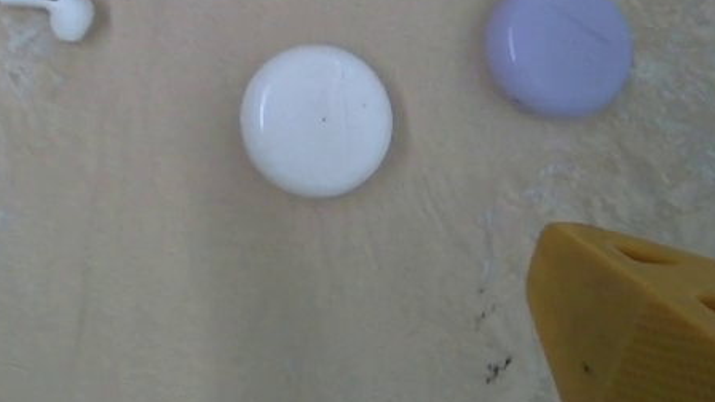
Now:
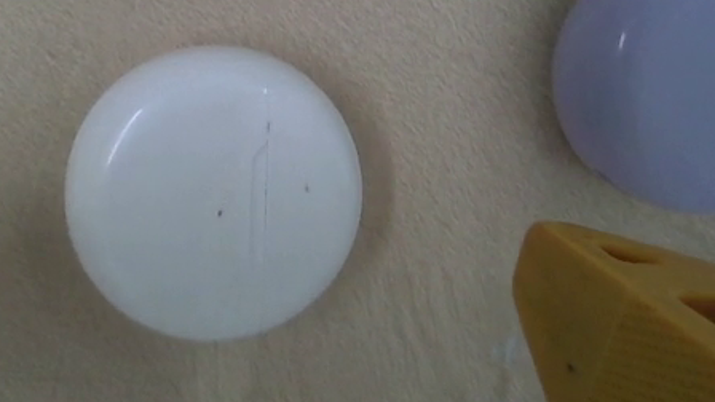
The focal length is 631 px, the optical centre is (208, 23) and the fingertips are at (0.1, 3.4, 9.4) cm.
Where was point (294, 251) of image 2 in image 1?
[361, 137]
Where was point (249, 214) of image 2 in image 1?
[338, 119]
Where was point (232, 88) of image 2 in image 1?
[321, 59]
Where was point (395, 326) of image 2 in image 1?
[421, 205]
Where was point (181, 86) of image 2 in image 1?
[296, 61]
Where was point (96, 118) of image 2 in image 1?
[252, 86]
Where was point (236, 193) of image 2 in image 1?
[330, 109]
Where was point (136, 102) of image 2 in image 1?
[274, 70]
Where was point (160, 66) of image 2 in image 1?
[281, 56]
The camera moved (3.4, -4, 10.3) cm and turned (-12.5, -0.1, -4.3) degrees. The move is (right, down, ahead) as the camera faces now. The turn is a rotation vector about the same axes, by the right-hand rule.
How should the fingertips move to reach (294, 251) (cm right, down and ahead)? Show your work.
In image 1: (361, 137)
Lens distortion: small
Corrected for the turn = (361, 137) rotated by (12.5, 0.1, 4.3) degrees = (356, 9)
Disparity in y = 9 - 251 = -242 px
Pixels from centre = 9 - 23 = -14 px
Depth = (focal length × move down - pixels from centre × move ahead) / disparity = (631 × (-4) - (-14) × 10.3) / (-242) = (-2524 - (-144.2)) / (-242) = -2379.8 / (-242) = 9.8 cm
Right of the camera = (x - centre x) × depth / focal length = (294 - 208) × 9.8 / 631 = 1.3 cm
Down from the camera = (y - centre y) × depth / focal length = (251 - 23) × 9.8 / 631 = 3.5 cm
From the fingertips = (right, down, depth) - fingertips = (1.3, 3.5, 9.8) - (0.1, 3.4, 9.4) = (1.2, 0.1, 0.4) cm
Between the fingers? yes
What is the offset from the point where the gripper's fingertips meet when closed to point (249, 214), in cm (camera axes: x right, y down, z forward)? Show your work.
In image 1: (338, 119)
Lens distortion: small
Corrected for the turn = (338, 119) rotated by (12.5, 0.1, 4.3) degrees = (335, -10)
Disparity in y = -10 - 214 = -224 px
Pixels from centre = -10 - 23 = -33 px
Depth = (focal length × move down - pixels from centre × move ahead) / disparity = (631 × (-4) - (-33) × 10.3) / (-224) = (-2524 - (-339.9)) / (-224) = -2184.1 / (-224) = 9.8 cm
Right of the camera = (x - centre x) × depth / focal length = (249 - 208) × 9.8 / 631 = 0.6 cm
Down from the camera = (y - centre y) × depth / focal length = (214 - 23) × 9.8 / 631 = 3.0 cm
From the fingertips = (right, down, depth) - fingertips = (0.6, 3.0, 9.8) - (0.1, 3.4, 9.4) = (0.5, -0.4, 0.4) cm
Between the fingers? maybe
